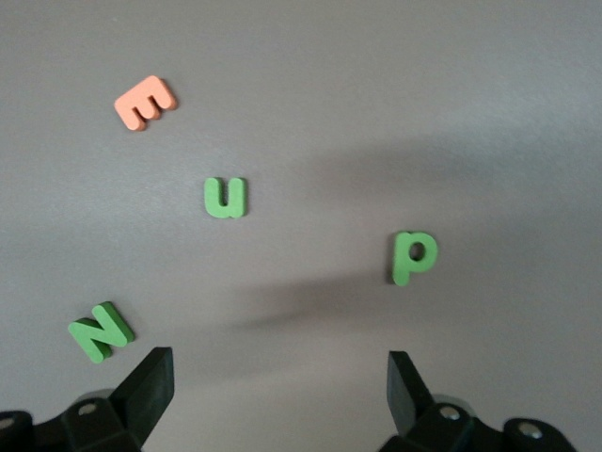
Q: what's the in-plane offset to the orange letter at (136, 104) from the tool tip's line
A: Shift 3.5 in left and 5.2 in up.
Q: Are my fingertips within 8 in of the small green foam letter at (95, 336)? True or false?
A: True
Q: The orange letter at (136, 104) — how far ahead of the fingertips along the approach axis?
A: 2.4 in more.
